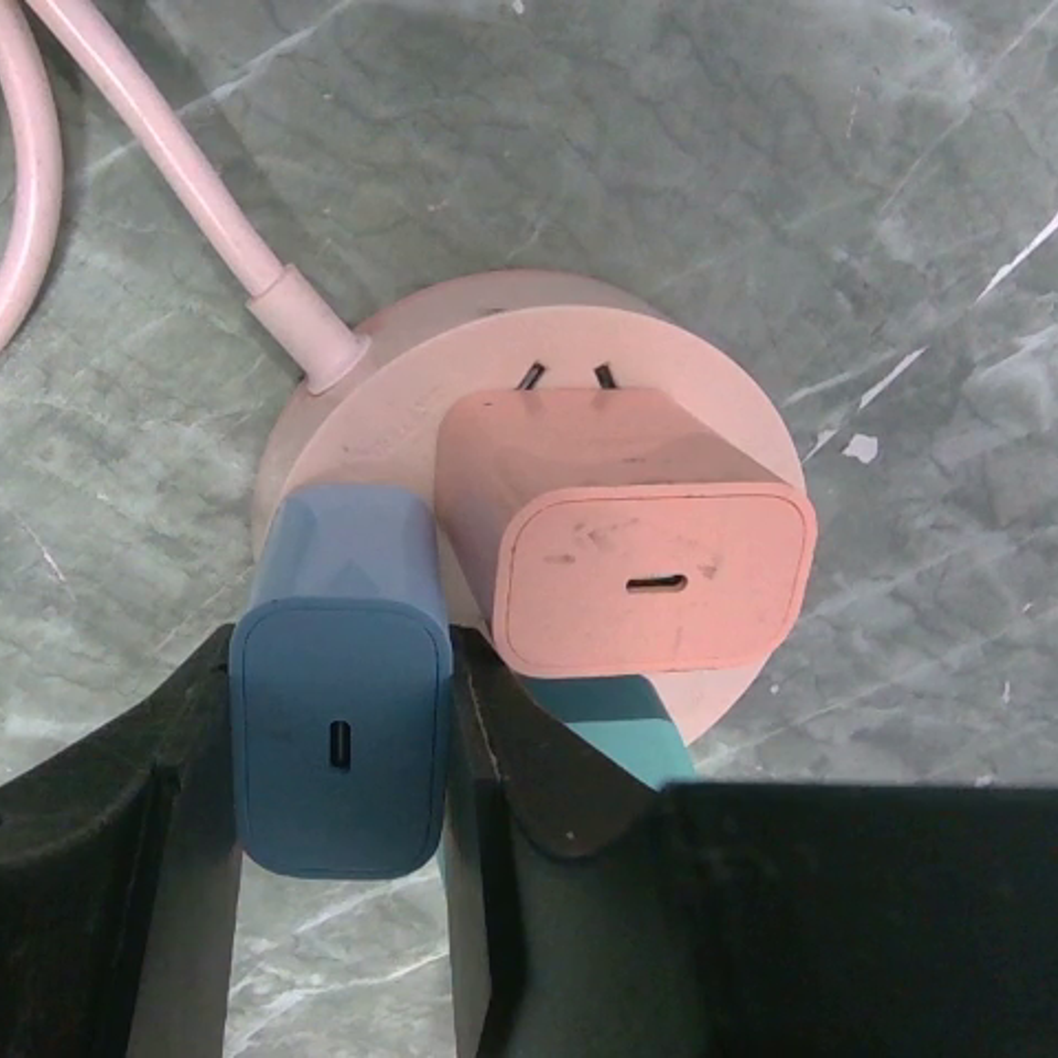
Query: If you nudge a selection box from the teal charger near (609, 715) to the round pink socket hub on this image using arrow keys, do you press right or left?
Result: left
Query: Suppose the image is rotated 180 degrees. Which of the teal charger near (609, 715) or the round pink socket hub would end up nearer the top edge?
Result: the teal charger
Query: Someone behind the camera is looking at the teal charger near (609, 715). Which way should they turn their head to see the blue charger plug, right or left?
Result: left
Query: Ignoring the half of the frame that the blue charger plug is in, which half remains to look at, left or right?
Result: right
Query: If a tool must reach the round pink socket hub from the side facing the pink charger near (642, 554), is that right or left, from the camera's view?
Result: right
